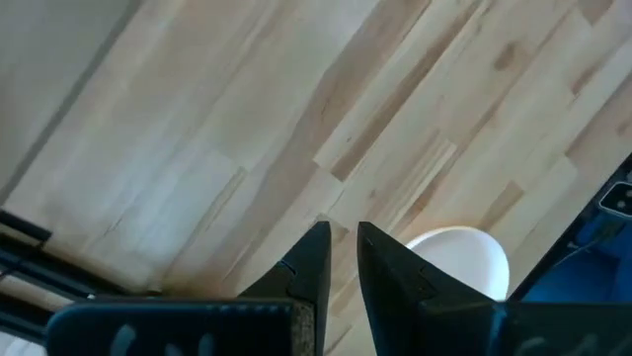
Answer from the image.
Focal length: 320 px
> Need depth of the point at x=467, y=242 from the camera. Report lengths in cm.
The depth is 40.5 cm.
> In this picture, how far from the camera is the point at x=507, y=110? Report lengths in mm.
About 375 mm.
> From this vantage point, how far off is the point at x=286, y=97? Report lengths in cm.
It's roughly 31.3 cm from the lens.
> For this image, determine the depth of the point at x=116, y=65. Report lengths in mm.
It's roughly 273 mm from the lens.
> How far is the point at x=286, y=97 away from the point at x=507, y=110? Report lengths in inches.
Estimated: 10.3 in.
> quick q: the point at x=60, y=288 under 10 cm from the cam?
nope
